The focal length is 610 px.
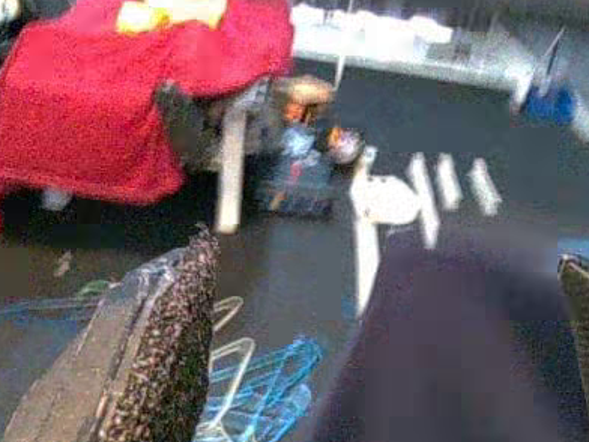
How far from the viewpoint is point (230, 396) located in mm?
1075

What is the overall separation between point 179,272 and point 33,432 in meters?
0.029

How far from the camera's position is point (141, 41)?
126.0 centimetres

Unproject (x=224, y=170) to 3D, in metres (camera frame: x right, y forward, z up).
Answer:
(-0.161, 1.428, 0.117)

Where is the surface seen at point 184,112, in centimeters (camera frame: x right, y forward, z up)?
(-19.8, 110.9, 19.6)

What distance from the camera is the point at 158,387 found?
0.079 metres

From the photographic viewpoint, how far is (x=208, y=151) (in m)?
1.149

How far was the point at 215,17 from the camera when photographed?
134.0 centimetres

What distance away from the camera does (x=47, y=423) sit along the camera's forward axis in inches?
2.83

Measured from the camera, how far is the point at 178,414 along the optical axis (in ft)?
0.280

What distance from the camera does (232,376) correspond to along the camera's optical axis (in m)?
1.114

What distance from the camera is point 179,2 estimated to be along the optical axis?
1.362 m

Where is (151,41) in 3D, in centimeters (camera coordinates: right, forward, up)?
(-29.3, 125.7, 36.8)
